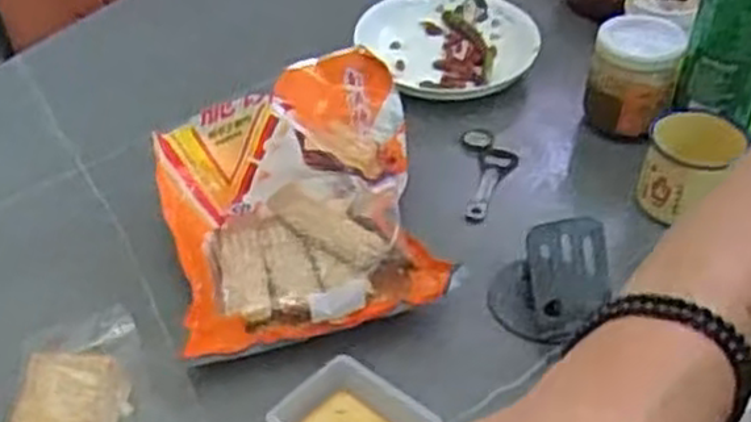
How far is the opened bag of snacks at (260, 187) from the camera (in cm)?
73.4
